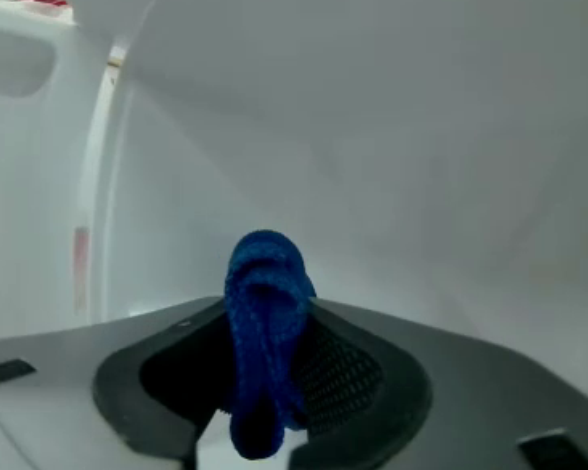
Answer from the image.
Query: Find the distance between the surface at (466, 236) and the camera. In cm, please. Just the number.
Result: 13.8
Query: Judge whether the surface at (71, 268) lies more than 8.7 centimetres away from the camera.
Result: yes
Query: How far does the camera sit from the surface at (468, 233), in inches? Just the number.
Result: 5.4
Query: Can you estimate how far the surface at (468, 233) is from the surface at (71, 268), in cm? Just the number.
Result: 24.2
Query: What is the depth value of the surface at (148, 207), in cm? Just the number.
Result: 12.4
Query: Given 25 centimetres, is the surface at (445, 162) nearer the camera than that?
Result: yes
